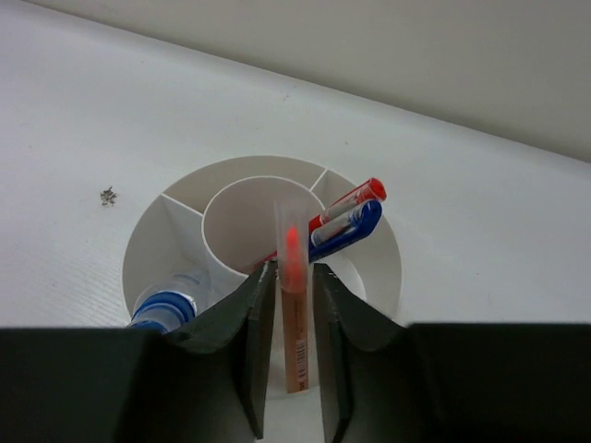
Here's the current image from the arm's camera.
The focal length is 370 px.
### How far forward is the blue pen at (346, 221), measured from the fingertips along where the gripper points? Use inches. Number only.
0.4

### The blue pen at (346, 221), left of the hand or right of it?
right

